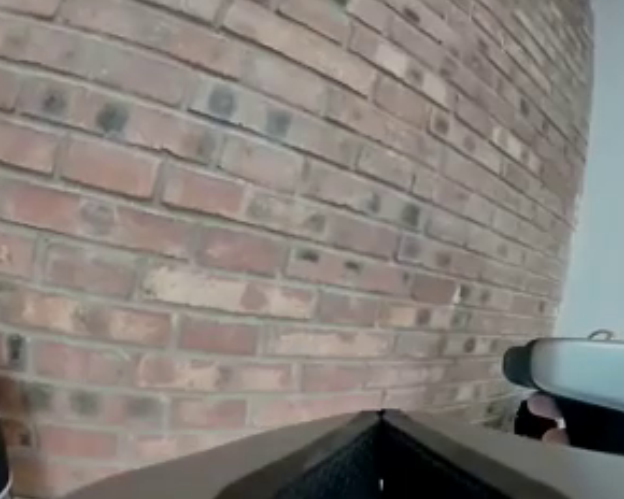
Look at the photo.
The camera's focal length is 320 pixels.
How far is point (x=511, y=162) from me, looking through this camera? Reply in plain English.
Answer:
From the viewpoint of this photo, point (x=511, y=162) is 64.9 cm away.
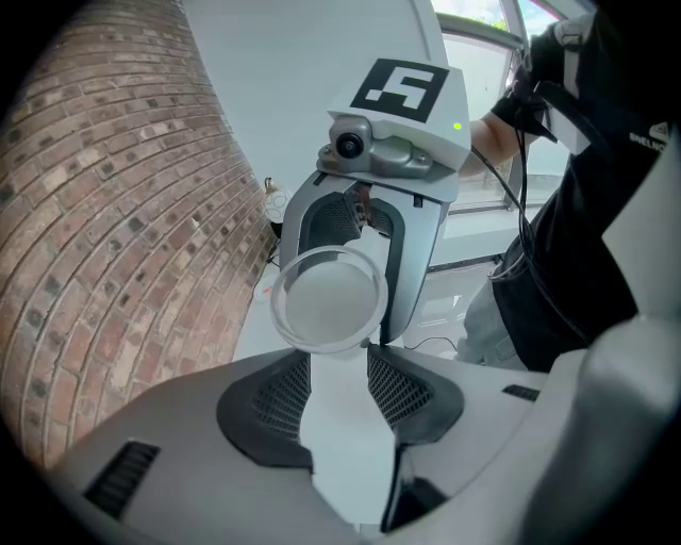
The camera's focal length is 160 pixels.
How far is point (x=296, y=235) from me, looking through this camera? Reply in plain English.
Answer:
From the viewpoint of this photo, point (x=296, y=235) is 11.1 cm away.
